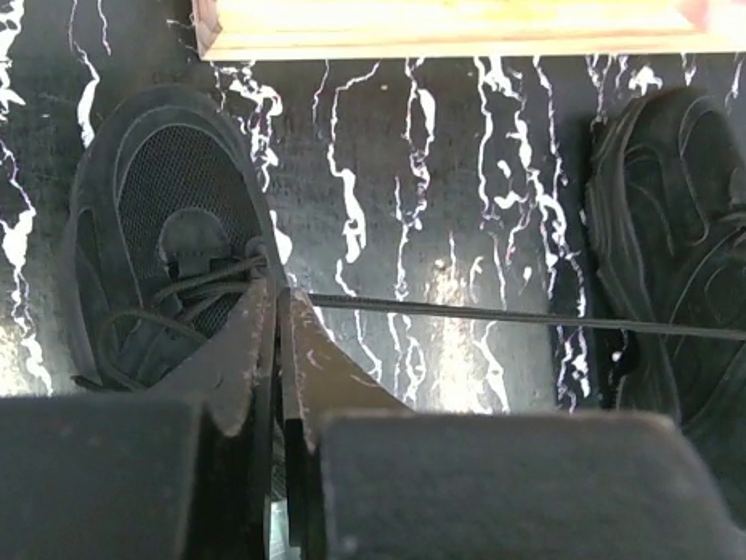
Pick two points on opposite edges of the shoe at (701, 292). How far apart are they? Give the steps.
Real span ≈ 25.3 cm
Edge pixels: (669, 90), (738, 522)
Span in pixels = √((738 - 669)² + (522 - 90)²) = 437 px
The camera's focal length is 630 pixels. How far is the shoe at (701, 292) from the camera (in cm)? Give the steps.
Depth = focal length · real span / span in pixels = 630 · 25.3 / 437 = 36.5 cm
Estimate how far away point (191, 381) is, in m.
0.088
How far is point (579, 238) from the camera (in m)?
0.412
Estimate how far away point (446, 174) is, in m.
0.383
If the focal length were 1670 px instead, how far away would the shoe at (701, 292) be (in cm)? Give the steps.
Depth = focal length · real span / span in pixels = 1670 · 25.3 / 437 = 96.7 cm
